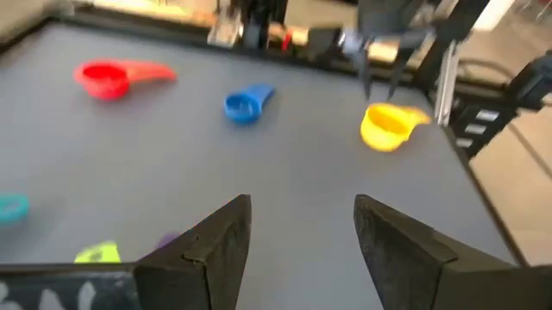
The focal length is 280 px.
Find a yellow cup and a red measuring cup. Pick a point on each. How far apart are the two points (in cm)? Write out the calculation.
Yellow cup: pixel (390, 121), depth: about 42.4 cm
Red measuring cup: pixel (106, 77), depth: about 38.4 cm
Offset across the image: about 41.3 cm
Depth offset = 42.4 - 38.4 = 4.0 cm
Distance = sqrt(offset across the image^2 + depth offset^2) = sqrt(41.3^2 + 4.0^2) = 41.5 cm
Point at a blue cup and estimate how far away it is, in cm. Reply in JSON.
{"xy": [244, 104], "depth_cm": 41.3}
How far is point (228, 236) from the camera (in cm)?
7.4
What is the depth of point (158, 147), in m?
0.343
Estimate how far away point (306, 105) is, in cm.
45.9
